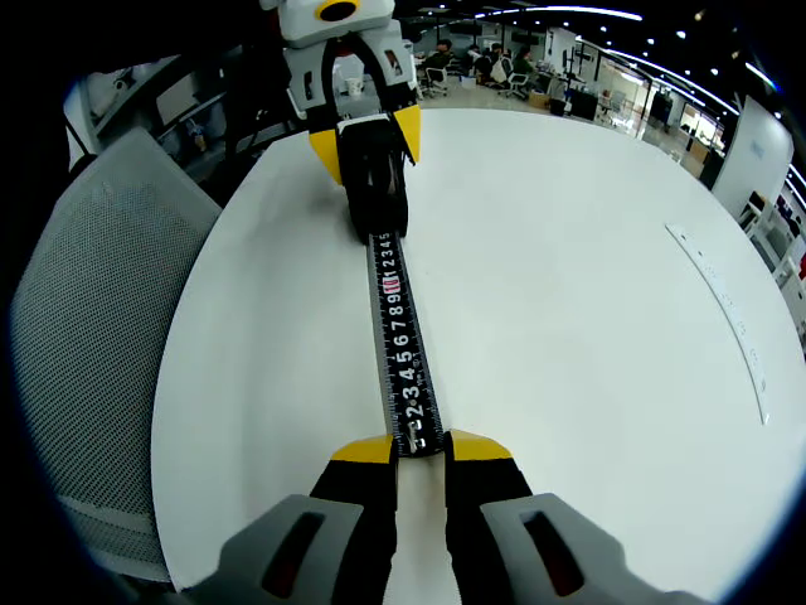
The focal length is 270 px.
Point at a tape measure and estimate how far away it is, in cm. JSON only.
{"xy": [412, 410], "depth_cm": 11.9}
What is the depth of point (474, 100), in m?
3.044
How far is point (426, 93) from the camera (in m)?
3.212
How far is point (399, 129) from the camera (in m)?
0.167
